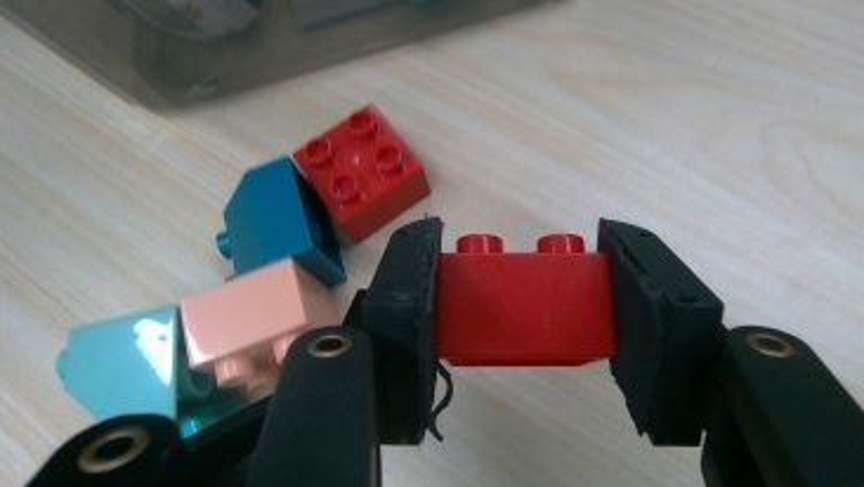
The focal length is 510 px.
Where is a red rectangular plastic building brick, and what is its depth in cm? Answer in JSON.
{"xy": [357, 161], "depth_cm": 16.2}
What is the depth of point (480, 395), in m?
0.151
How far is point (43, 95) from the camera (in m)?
0.207
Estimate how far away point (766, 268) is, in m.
0.160
